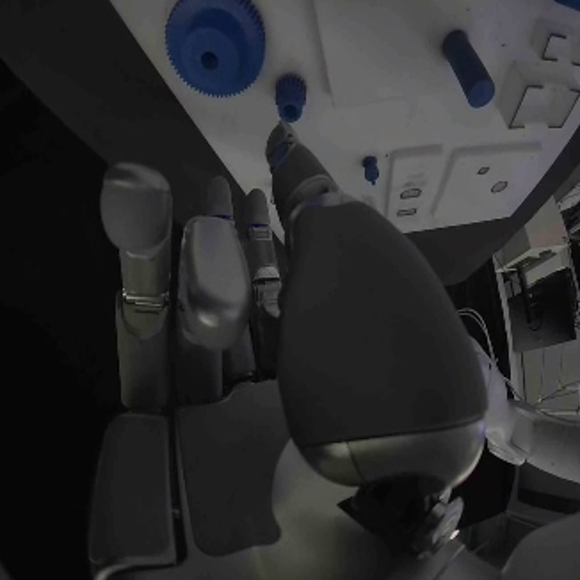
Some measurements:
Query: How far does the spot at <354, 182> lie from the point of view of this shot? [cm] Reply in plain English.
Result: In this image, the depth of the spot at <354, 182> is roughly 23.7 centimetres.
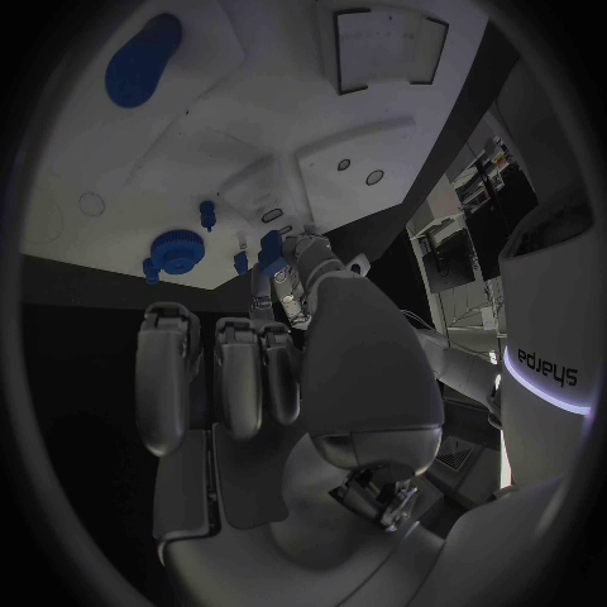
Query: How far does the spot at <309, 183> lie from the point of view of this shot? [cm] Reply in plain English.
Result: In this image, the depth of the spot at <309, 183> is roughly 14.7 centimetres.
